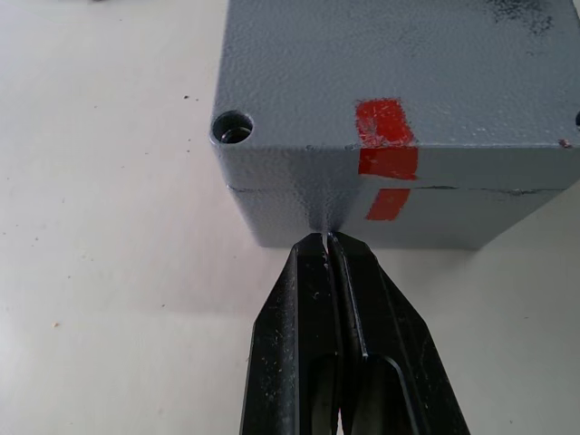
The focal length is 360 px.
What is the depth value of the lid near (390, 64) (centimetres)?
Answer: 7.3 centimeters.
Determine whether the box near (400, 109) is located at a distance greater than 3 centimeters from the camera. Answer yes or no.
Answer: Yes.
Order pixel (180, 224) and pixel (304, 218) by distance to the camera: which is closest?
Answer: Pixel (304, 218).
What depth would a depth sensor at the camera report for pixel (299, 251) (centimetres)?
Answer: 8.7 centimeters.
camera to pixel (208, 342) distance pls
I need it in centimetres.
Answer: 10.8 centimeters.
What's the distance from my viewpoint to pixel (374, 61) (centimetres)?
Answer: 7.4 centimeters.
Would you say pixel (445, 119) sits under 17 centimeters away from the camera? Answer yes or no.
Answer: Yes.
